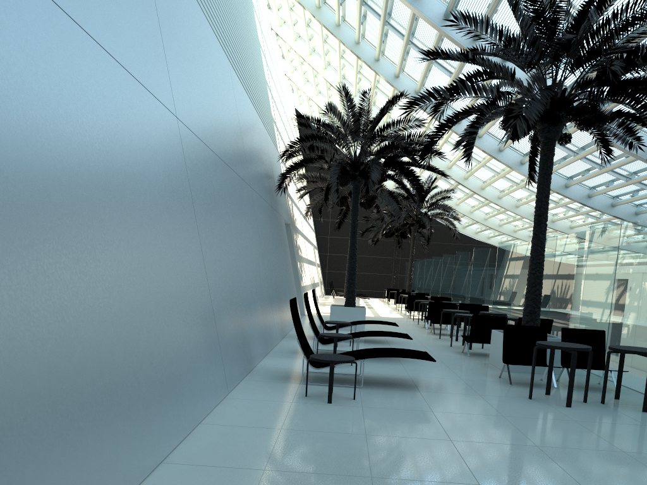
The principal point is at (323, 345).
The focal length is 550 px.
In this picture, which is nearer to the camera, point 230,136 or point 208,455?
point 208,455

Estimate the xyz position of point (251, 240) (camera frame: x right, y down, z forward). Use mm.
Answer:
(-1350, -1971, 10369)

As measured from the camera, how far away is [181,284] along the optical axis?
5.51 metres

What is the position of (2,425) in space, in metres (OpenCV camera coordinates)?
(-1.44, 0.36, 2.47)

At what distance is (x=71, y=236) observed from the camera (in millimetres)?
3394

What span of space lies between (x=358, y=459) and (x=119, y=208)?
276 centimetres

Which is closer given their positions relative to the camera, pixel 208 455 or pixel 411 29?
pixel 208 455

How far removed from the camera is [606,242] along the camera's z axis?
9.35 m

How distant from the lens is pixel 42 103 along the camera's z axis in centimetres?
329

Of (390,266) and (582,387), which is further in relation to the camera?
(390,266)

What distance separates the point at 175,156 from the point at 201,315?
5.74 feet

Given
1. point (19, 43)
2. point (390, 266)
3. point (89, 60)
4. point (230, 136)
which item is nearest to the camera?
point (19, 43)

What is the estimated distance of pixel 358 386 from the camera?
7.54m

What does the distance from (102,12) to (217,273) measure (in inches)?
127

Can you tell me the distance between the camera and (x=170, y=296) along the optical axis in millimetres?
5112

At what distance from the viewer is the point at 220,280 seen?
286 inches

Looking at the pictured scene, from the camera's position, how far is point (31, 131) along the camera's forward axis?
312 cm

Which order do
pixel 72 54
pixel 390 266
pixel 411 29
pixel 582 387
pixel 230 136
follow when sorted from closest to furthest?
pixel 72 54 → pixel 582 387 → pixel 230 136 → pixel 411 29 → pixel 390 266

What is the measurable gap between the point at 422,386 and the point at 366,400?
1410mm

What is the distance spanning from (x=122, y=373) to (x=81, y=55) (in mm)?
2313

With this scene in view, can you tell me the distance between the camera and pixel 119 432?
3.62m

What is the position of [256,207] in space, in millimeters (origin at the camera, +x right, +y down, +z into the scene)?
(-1423, -2910, 11652)

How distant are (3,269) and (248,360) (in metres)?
5.65
